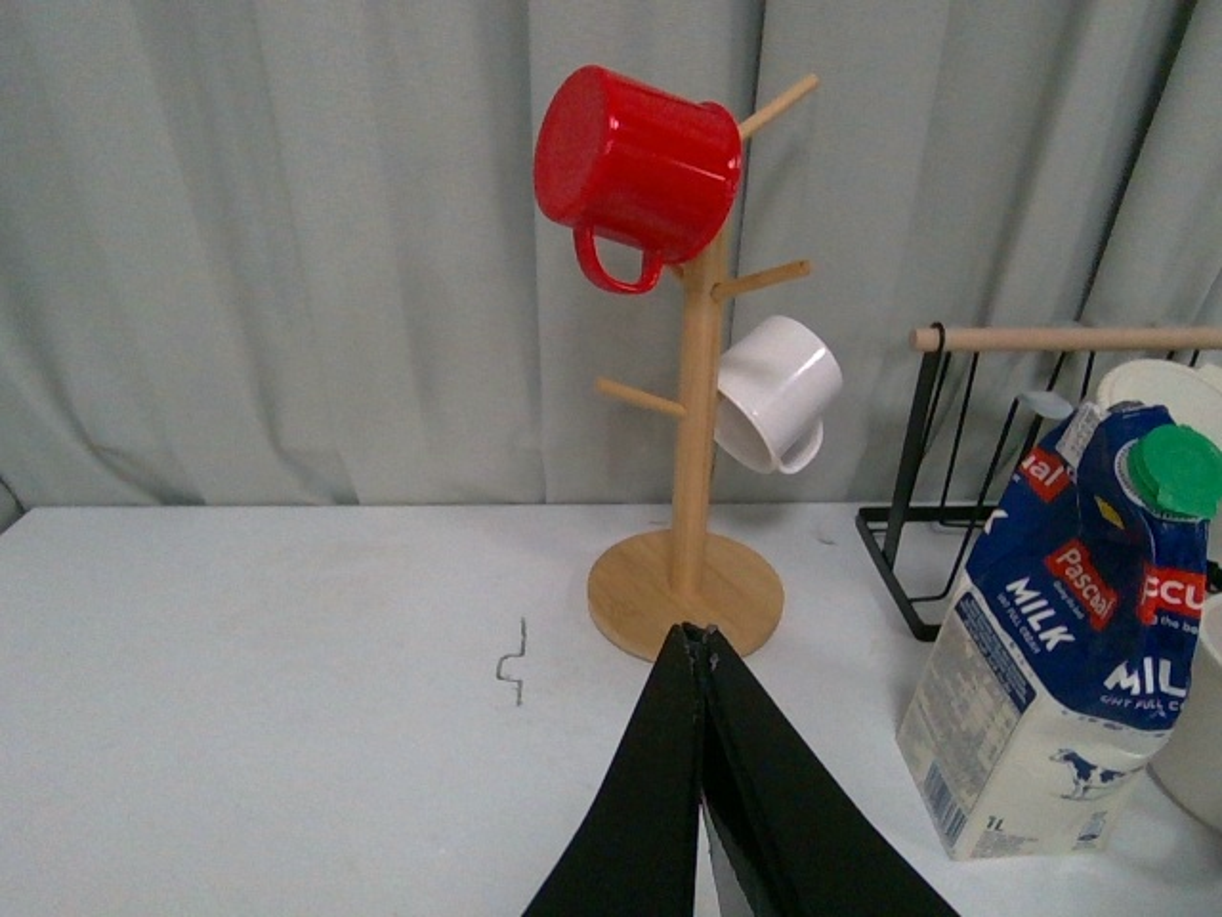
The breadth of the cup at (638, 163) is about 89 mm.
